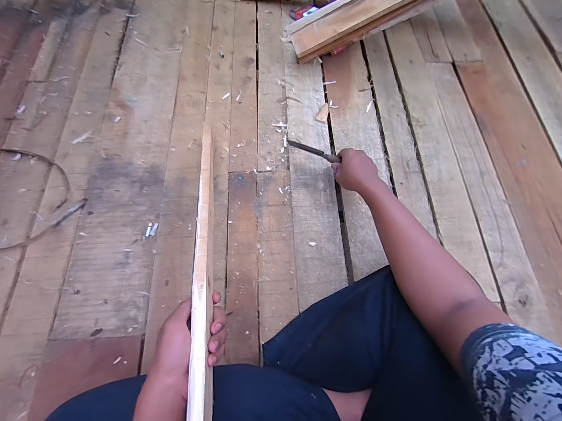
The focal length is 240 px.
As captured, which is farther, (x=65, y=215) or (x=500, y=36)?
(x=500, y=36)

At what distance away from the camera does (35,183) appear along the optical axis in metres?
0.63

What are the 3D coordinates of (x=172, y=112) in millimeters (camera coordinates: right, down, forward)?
(-319, -287, 707)

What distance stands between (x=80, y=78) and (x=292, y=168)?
730 mm

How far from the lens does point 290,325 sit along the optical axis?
501 millimetres

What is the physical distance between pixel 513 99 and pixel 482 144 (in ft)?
0.71

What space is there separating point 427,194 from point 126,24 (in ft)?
3.69

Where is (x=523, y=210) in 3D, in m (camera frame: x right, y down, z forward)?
(0.601, 0.000, 0.598)

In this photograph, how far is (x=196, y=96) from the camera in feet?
2.36

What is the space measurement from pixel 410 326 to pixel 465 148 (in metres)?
0.53

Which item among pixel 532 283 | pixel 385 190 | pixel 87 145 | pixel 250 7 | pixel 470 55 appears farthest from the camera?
pixel 250 7

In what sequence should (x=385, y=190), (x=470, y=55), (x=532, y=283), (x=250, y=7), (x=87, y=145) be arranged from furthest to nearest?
(x=250, y=7) > (x=470, y=55) > (x=87, y=145) > (x=532, y=283) > (x=385, y=190)

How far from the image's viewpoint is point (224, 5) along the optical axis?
869 mm

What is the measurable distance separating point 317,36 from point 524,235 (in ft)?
2.41

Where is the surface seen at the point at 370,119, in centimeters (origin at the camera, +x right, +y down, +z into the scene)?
(26.0, -26.5, 69.9)

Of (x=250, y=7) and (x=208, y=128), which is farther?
(x=250, y=7)

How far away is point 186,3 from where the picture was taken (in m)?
0.88

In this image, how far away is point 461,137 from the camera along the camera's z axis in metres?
0.66

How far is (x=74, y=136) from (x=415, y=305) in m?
0.92

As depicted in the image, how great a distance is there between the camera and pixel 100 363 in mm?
484

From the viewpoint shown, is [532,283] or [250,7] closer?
[532,283]

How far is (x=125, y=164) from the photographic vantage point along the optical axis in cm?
65.0

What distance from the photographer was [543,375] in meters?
0.20
